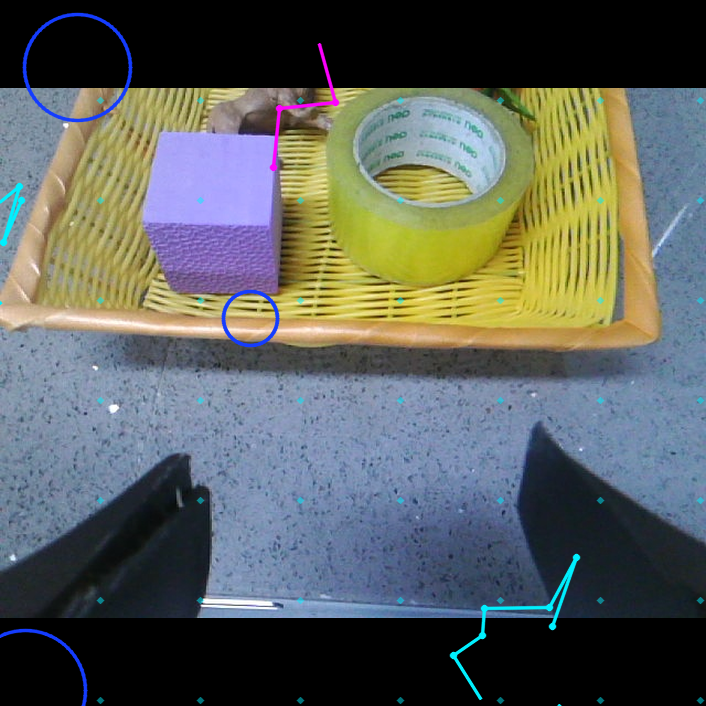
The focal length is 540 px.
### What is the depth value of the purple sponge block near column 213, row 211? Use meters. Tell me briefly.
The depth is 0.255 m.

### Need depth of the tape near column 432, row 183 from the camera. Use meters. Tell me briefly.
I'd estimate 0.351 m.

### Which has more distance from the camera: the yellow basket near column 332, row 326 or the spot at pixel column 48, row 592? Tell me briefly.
The yellow basket near column 332, row 326, by depth.

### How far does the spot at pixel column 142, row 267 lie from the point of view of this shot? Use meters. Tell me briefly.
Roughly 0.308 m from the viewpoint.

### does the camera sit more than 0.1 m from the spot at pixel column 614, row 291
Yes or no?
yes

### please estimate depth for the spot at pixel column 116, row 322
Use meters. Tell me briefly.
0.233 m.

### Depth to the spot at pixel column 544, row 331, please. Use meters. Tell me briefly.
Depth: 0.239 m.

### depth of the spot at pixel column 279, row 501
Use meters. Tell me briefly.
0.264 m.

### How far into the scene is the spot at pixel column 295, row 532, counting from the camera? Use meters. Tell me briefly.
Looks like 0.258 m.

